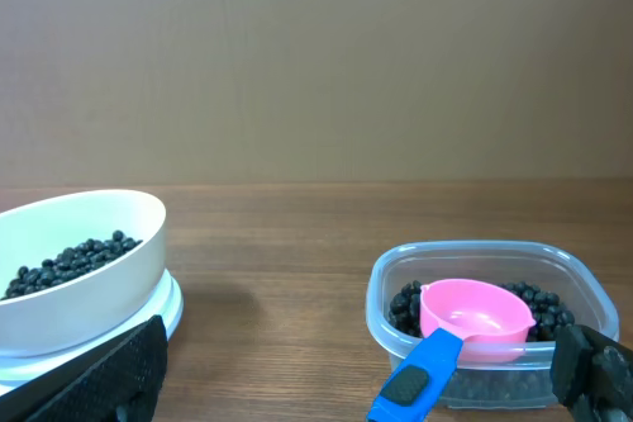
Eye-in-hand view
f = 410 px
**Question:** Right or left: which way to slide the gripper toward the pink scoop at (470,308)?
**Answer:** right

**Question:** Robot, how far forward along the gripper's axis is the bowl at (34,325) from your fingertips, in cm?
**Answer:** approx. 12.8 centimetres

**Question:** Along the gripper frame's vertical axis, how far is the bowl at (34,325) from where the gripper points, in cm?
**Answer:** down 11.4 centimetres

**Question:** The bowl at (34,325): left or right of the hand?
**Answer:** left

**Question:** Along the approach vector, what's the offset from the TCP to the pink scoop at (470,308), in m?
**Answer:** approx. 0.171 metres

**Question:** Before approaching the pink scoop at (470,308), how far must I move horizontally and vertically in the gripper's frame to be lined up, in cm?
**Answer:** right 7.6 centimetres, down 13.4 centimetres

